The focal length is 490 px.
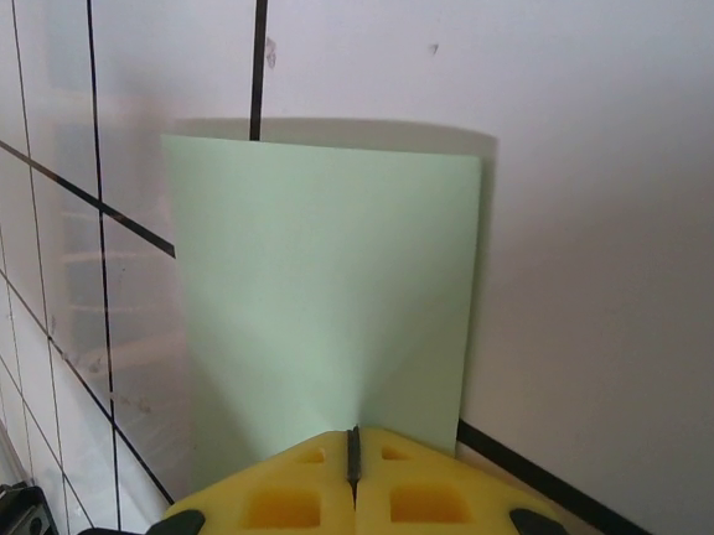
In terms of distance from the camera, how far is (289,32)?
95mm

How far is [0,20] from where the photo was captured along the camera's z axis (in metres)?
0.245

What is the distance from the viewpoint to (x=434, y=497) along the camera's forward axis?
71mm

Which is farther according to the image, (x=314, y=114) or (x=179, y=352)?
(x=179, y=352)

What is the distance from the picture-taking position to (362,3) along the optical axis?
0.082 m

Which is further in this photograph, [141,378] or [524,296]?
[141,378]

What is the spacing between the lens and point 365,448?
80 millimetres

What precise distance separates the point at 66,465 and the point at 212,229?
269mm

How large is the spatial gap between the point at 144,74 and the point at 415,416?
12.3cm

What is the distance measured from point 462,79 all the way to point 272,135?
4.7cm

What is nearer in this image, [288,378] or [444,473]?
[444,473]

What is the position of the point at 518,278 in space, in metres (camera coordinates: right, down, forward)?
(0.023, 0.002, 0.070)

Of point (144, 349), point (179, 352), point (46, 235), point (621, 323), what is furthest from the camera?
point (46, 235)

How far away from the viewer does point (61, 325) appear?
0.255 meters

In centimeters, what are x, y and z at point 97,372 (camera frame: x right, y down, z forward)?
(-12.0, 4.8, 22.1)

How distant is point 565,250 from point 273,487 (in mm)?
52

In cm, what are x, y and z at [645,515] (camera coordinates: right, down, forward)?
(3.7, 3.2, 6.2)

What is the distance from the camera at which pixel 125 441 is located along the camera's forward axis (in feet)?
0.681

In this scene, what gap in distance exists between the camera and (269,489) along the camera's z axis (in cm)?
6.9

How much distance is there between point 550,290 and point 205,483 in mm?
134

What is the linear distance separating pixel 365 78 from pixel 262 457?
0.096 metres

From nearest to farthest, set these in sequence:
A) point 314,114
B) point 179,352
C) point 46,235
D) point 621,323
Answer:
point 621,323 < point 314,114 < point 179,352 < point 46,235

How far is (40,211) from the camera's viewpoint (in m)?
0.249
